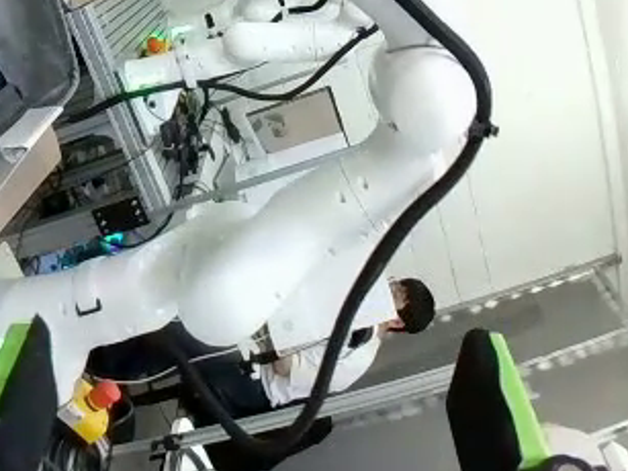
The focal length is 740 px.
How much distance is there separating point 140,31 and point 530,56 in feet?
6.614

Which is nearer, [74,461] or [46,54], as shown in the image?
[46,54]

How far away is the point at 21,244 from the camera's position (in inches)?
82.05

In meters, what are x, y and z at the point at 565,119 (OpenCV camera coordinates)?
(1.276, -0.552, 3.566)

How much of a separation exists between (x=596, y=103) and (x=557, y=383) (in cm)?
139.0

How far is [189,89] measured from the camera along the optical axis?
2.132 m

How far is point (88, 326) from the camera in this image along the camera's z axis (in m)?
0.899

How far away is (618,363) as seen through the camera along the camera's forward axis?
11.557 feet

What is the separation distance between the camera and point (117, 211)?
81.77 inches

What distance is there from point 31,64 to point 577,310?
353.5 centimetres

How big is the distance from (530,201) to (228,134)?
1.855 metres

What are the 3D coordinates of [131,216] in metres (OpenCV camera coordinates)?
(-0.522, -0.053, 2.091)

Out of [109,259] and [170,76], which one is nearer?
[109,259]

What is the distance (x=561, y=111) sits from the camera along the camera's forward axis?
3546mm

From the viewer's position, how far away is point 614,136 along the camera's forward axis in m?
3.502

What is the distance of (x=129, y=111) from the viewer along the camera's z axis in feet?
6.460

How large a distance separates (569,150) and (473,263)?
0.771 metres

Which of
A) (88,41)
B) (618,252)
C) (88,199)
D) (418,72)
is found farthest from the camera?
(618,252)

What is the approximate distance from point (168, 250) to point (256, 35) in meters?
1.305

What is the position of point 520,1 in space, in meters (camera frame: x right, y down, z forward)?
(1.000, -1.075, 3.301)

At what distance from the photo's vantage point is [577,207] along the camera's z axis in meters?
3.783

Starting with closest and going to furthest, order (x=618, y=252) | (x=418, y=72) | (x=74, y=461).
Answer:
(x=418, y=72) → (x=74, y=461) → (x=618, y=252)

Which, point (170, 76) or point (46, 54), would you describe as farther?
point (170, 76)
